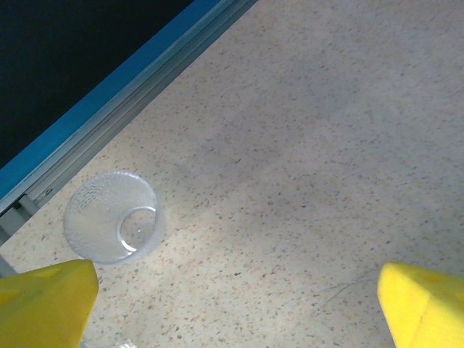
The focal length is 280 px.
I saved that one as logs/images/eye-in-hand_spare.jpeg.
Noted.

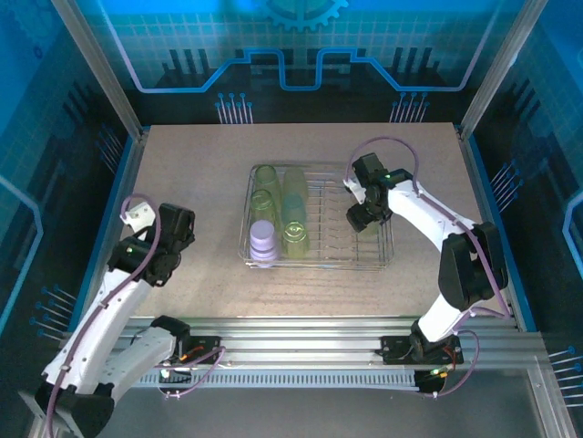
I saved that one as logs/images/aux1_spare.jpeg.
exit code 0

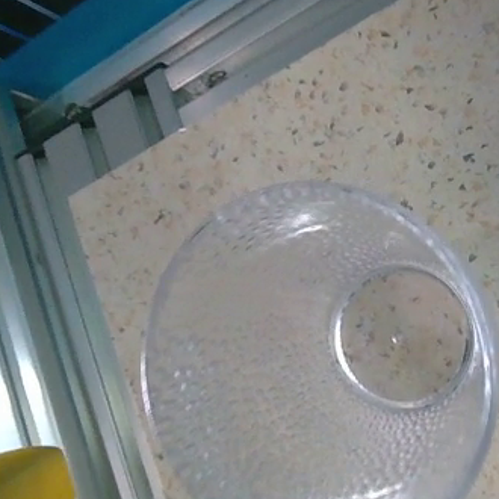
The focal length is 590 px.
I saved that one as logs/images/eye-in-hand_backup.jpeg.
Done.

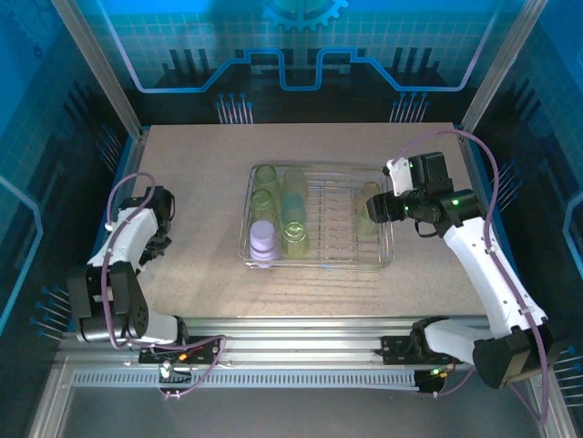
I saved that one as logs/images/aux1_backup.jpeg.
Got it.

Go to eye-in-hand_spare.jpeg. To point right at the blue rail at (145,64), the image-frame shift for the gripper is up.
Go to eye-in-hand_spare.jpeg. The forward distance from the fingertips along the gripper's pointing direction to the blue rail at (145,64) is 12.9 inches.
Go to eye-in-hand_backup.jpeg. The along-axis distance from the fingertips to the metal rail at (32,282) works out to 5.8 inches.
